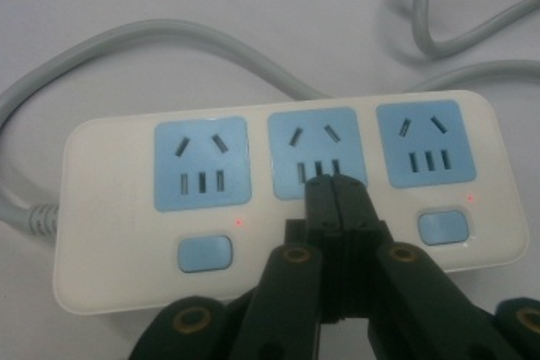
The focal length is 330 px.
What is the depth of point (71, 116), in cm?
15.3
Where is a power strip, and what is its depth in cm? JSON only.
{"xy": [182, 180], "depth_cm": 11.7}
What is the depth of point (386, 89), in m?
0.165
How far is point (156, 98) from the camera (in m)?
0.158
